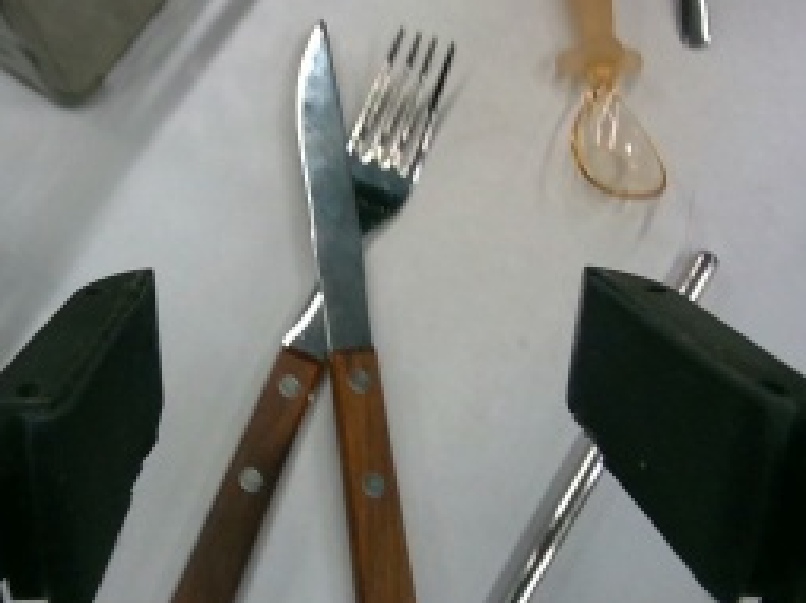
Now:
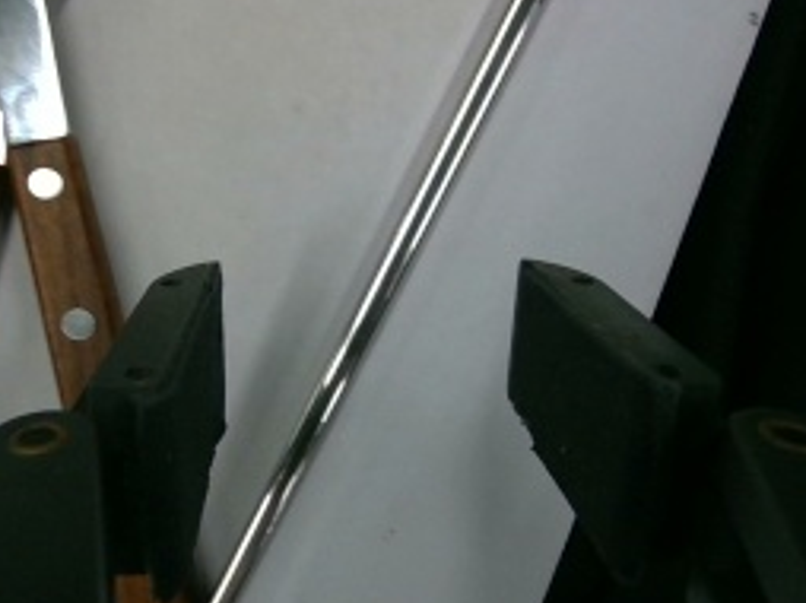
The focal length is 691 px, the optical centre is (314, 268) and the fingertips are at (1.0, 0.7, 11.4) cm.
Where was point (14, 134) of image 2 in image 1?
[338, 342]
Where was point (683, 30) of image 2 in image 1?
out of view
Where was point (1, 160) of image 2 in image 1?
[328, 358]
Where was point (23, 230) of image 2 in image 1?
[336, 413]
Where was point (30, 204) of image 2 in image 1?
[345, 393]
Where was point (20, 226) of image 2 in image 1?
[332, 413]
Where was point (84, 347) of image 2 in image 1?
[375, 504]
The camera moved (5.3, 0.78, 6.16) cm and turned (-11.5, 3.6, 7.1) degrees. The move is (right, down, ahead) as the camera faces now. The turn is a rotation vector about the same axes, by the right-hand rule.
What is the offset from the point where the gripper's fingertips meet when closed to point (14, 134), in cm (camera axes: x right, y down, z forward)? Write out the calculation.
Same point in image 1: (338, 342)
Lens distortion: small
Without the rotation = (338, 342) rotated by (11.5, -3.6, -7.1) degrees = (295, 202)
Shift in x = 295 - 14 = 281 px
Pixels from centre = 295 - 314 = -19 px
Depth = (focal length * move right - pixels from centre * move ahead) / shift = (691 * 5.3 - (-19) * 6.16) / 281 = (3662.3 - (-117.04)) / 281 = 3779.34 / 281 = 13.4 cm
Right of the camera = (x - centre x) * depth / focal length = (14 - 314) * 13.4 / 691 = -5.8 cm
Down from the camera = (y - centre y) * depth / focal length = (134 - 268) * 13.4 / 691 = -2.6 cm
From the fingertips = (right, down, depth) - fingertips = (-5.8, -2.6, 13.4) - (1.0, 0.7, 11.4) = (-6.8, -3.3, 2.0) cm
Would the fingertips close on that exact spot? no
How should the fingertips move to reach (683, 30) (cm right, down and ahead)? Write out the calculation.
Same point in image 1: out of view, so can't triangulate
Depth by eye ≈ 15.5 cm
Right of the camera = (x - centre x) * depth / focal length = (683 - 314) * 15.5 / 691 = 8.3 cm
Down from the camera = (y - centre y) * depth / focal length = (30 - 268) * 15.5 / 691 = -5.3 cm
From the fingertips = (right, down, depth) - fingertips = (8.3, -5.3, 15.5) - (1.0, 0.7, 11.4) = (7.3, -6.0, 4.1) cm
Would the fingertips close on that exact spot? no
